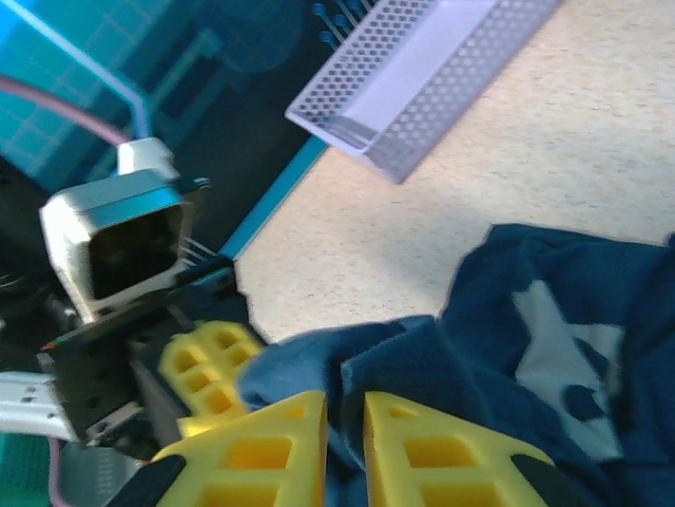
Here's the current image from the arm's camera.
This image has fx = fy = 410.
depth at the surface at x=49, y=312 (mm) = 238
the surface at x=289, y=425 camera distance (mm) = 73
camera depth of the surface at x=545, y=322 (mm) = 299
additional distance the surface at x=485, y=114 beyond the surface at x=622, y=61 (mm) = 85
the surface at x=249, y=375 vs the surface at x=182, y=250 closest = surface at x=249, y=375
